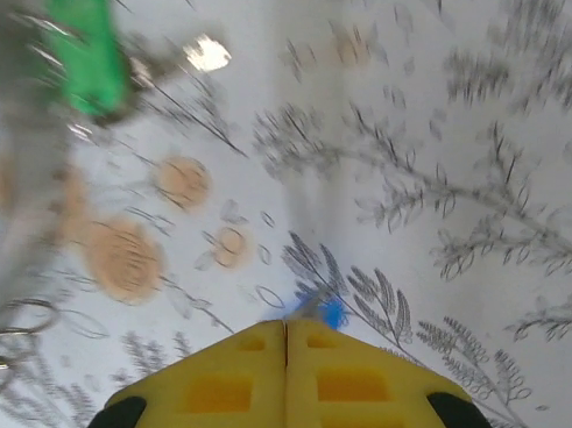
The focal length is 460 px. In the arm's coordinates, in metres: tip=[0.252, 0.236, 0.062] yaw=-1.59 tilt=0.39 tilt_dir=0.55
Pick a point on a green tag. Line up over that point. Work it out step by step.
Green tag: pixel (89, 54)
Spot straight below the gripper: (320, 262)
Gap right in the image: about -0.077 m
Gap up in the image: about 0.070 m
Image right, in the arm's axes = (cos(yaw), sin(yaw)) = (cos(-1.59), sin(-1.59)) = (-0.019, -1.000)
Image up, in the arm's axes = (-sin(yaw), cos(yaw)) = (1.000, -0.019)
Move = gap right * image right + gap up * image up = -0.077 * (-0.019, -1.000) + 0.070 * (1.000, -0.019) = (0.071, 0.076) m
Target = tip + move = (0.252, 0.236) + (0.071, 0.076) = (0.323, 0.312) m
Length of the move = sqrt(0.071^2 + 0.076^2) = 0.104 m
Lined up before moving (within 0.02 m)? 0.104 >= 0.02, so no
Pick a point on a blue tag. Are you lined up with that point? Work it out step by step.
Blue tag: pixel (332, 312)
Spot straight below the gripper: (320, 262)
Gap right in the image: about 0.003 m
Gap up in the image: about -0.017 m
Image right, in the arm's axes = (cos(yaw), sin(yaw)) = (cos(-1.59), sin(-1.59)) = (-0.019, -1.000)
Image up, in the arm's axes = (-sin(yaw), cos(yaw)) = (1.000, -0.019)
Move = gap right * image right + gap up * image up = 0.003 * (-0.019, -1.000) + (-0.017) * (1.000, -0.019) = (-0.017, -0.003) m
Target = tip + move = (0.252, 0.236) + (-0.017, -0.003) = (0.235, 0.233) m
Length of the move = sqrt((-0.017)^2 + (-0.003)^2) = 0.017 m
Lined up (within 0.02 m)? 0.017 < 0.02, so yes
